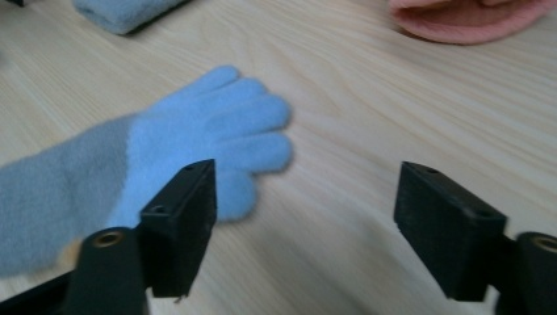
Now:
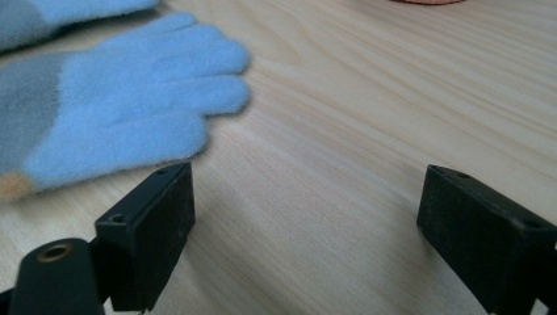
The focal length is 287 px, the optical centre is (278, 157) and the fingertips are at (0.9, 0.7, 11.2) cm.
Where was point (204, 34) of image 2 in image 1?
[248, 90]
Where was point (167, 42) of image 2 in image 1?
[216, 100]
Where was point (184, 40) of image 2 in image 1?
[231, 97]
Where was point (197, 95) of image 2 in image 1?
[246, 154]
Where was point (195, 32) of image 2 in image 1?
[239, 87]
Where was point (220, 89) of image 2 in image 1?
[266, 148]
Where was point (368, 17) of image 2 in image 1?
[402, 61]
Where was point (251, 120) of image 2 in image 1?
[295, 175]
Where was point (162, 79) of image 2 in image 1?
[214, 140]
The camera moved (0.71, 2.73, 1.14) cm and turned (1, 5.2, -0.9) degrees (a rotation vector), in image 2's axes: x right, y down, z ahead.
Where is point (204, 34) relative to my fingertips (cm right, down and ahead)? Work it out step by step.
In image 1: (248, 90)
Lens distortion: small
With the camera's turn undone = (248, 90) rotated by (-1, -5.2, 0.9) degrees = (223, 94)
Shift in y = 94 − 34 = 60 px
Pixels from centre = 94 − 157 = -63 px
Depth = (focal length × move down − pixels from centre × move ahead) / shift = (287 × 2.73 − (-63) × 1.14) / 60 = (783.51 − (-71.82)) / 60 = 855.33 / 60 = 14.3 cm
Right of the camera = (x − centre x) × depth / focal length = (204 − 278) × 14.3 / 287 = -3.7 cm
Down from the camera = (y − centre y) × depth / focal length = (34 − 157) × 14.3 / 287 = -6.1 cm
From the fingertips = (right, down, depth) − fingertips = (-3.7, -6.1, 14.3) − (0.9, 0.7, 11.2) = (-4.6, -6.8, 3.1) cm
Is that point where the fingertips would close? no
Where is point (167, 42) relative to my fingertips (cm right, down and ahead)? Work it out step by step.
In image 1: (216, 100)
Lens distortion: small
With the camera's turn undone = (216, 100) rotated by (-1, -5.2, 0.9) degrees = (189, 103)
Shift in y = 103 − 42 = 61 px
Pixels from centre = 103 − 157 = -54 px
Depth = (focal length × move down − pixels from centre × move ahead) / shift = (287 × 2.73 − (-54) × 1.14) / 61 = (783.51 − (-61.56)) / 61 = 845.07 / 61 = 13.9 cm
Right of the camera = (x − centre x) × depth / focal length = (167 − 278) × 13.9 / 287 = -5.4 cm
Down from the camera = (y − centre y) × depth / focal length = (42 − 157) × 13.9 / 287 = -5.6 cm
From the fingertips = (right, down, depth) − fingertips = (-5.4, -5.6, 13.9) − (0.9, 0.7, 11.2) = (-6.3, -6.3, 2.7) cm
Is that point where the fingertips would close? no
